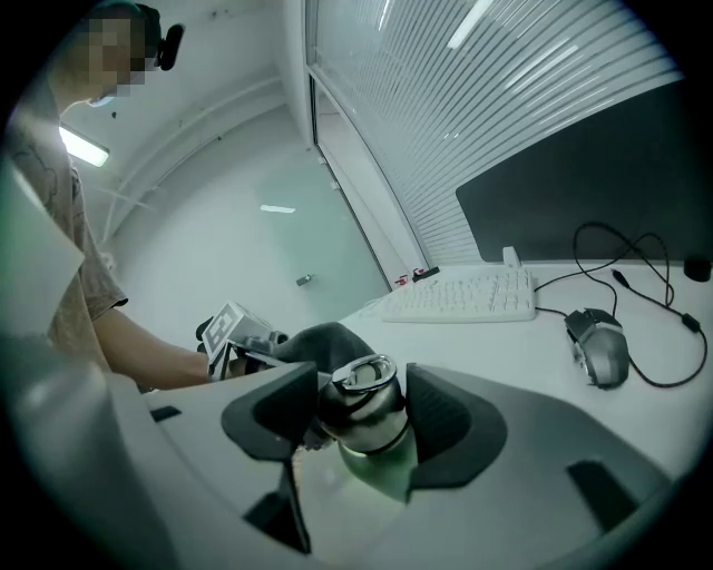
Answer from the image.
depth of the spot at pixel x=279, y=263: 67.6 in
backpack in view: 0
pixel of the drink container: x=365, y=411
